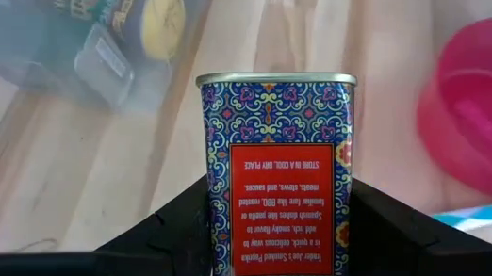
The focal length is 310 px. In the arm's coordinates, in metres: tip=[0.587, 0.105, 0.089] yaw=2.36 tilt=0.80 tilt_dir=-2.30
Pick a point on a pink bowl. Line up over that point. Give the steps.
Pink bowl: at (485, 105)
Where the gripper would land: (281, 189)
Offset right in the picture: about 0.155 m
Offset up in the picture: about 0.086 m
Picture right, in the arm's axes = (cos(yaw), sin(yaw)) = (cos(2.36), sin(2.36)) = (-0.710, 0.704)
Picture up, in the arm's axes = (-sin(yaw), cos(yaw)) = (-0.704, -0.710)
Move = offset right * picture right + offset up * picture up = 0.155 * (-0.710, 0.704) + 0.086 * (-0.704, -0.710) = (-0.171, 0.048) m
Goal = tip + move = (0.587, 0.105) + (-0.171, 0.048) = (0.416, 0.153) m
Length of the move = sqrt((-0.171)^2 + 0.048^2) = 0.178 m
Lined up before moving (within 0.02 m)? 0.178 >= 0.02, so no
